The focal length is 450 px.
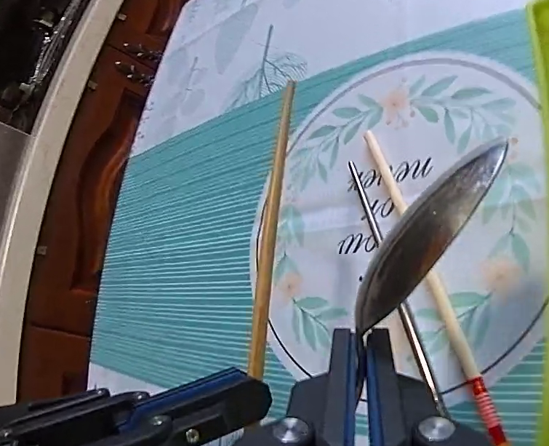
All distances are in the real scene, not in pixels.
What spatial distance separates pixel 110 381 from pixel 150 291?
10.8 centimetres

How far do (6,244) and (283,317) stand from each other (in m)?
0.400

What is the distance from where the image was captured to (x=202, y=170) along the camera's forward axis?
37.9 centimetres

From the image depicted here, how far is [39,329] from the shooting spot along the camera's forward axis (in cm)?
50.1

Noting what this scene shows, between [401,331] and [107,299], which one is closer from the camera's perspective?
[401,331]

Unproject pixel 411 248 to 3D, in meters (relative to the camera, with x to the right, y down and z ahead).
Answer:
(0.036, 0.007, 0.114)

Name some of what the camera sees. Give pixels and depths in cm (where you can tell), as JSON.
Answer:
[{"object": "steel spoon", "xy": [430, 234], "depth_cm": 11.2}, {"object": "brown chopstick", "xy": [270, 234]}, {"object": "thin metal chopstick", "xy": [416, 345], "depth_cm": 19.3}]

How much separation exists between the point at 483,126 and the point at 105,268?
1.320 feet

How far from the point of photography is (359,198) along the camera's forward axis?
0.816ft

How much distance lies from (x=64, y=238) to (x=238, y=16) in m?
0.351

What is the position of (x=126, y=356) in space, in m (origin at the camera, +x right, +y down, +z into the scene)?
(-0.140, 0.121, 0.383)

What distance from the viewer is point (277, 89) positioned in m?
0.339

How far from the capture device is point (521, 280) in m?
0.171

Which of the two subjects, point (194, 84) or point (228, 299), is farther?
point (194, 84)

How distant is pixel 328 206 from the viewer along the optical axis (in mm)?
263

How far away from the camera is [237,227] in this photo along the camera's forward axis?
0.320 meters

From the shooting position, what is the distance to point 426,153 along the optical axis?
0.225 metres

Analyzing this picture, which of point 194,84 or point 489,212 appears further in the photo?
point 194,84
